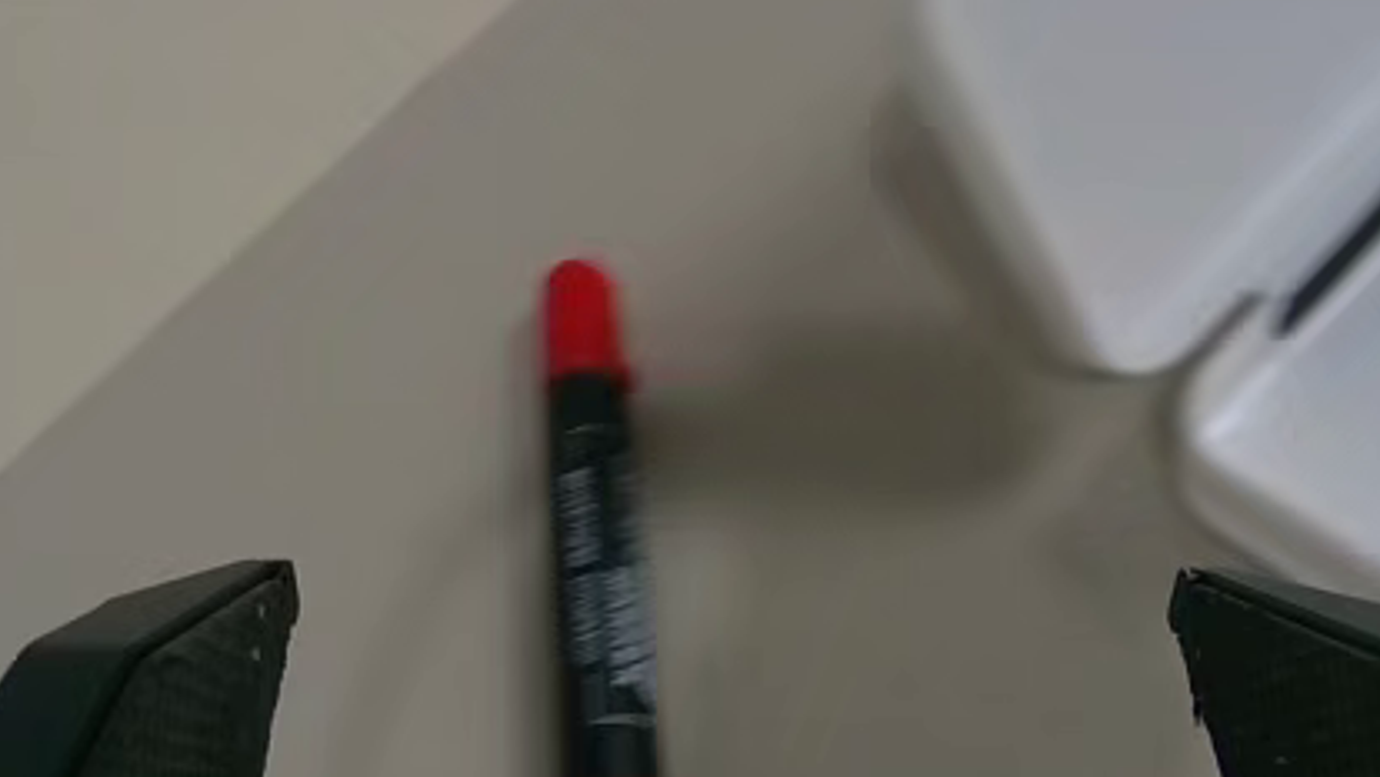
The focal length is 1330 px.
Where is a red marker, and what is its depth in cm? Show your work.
Location: (601, 558)
Opposite edges: (551, 561), (644, 558)
Size in the image = sqrt((644 - 551)^2 + (561 - 558)^2) = 93 px
Real size: about 1.8 cm
Distance from the camera = focal length * real size / size in the image = 1330 * 1.8 / 93 = 25.7 cm
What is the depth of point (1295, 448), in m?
0.21
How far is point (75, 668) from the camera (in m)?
0.07
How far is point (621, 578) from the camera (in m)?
0.25
